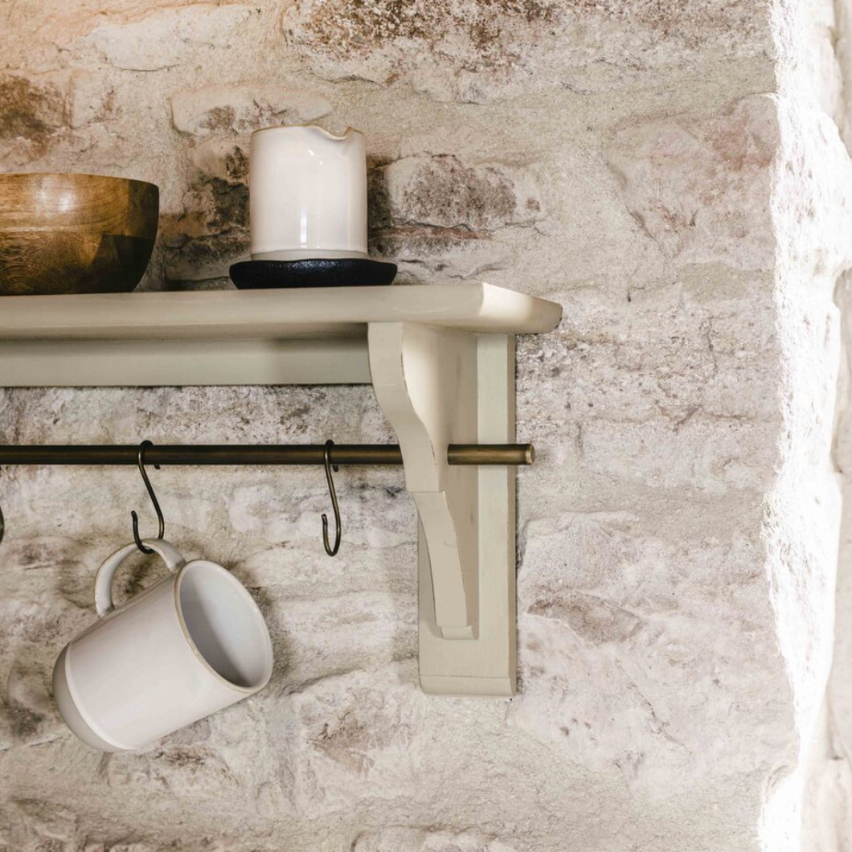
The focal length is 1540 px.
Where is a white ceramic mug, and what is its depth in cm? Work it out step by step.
Location: (161, 653)
Endpoints: (63, 718), (251, 597)
Size in pixels = sqrt((251 - 63)**2 + (718 - 597)**2) = 224 px
Physical size ~ 11.7 cm
Depth = focal length * physical size / size in pixels = 1540 * 11.7 / 224 = 80.4 cm
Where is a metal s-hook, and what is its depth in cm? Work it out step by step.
Location: (333, 503)
Endpoints: (329, 440), (332, 555)
Size in pixels = sqrt((332 - 329)**2 + (555 - 440)**2) = 115 px
Physical size ~ 5.9 cm
Depth = focal length * physical size / size in pixels = 1540 * 5.9 / 115 = 79.0 cm
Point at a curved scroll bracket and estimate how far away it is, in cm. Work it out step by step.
Location: (455, 497)
Endpoints: (437, 328), (478, 694)
Size in pixels = sqrt((478 - 437)**2 + (694 - 328)**2) = 368 px
Physical size ~ 19.0 cm
Depth = focal length * physical size / size in pixels = 1540 * 19.0 / 368 = 79.5 cm
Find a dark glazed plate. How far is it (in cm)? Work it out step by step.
Location: (312, 272)
Endpoints: (230, 274), (395, 272)
Size in pixels = sqrt((395 - 230)**2 + (274 - 272)**2) = 165 px
Physical size ~ 7.9 cm
Depth = focal length * physical size / size in pixels = 1540 * 7.9 / 165 = 73.7 cm
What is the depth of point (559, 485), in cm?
81.9
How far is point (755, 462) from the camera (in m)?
0.79
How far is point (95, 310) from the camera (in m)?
0.71
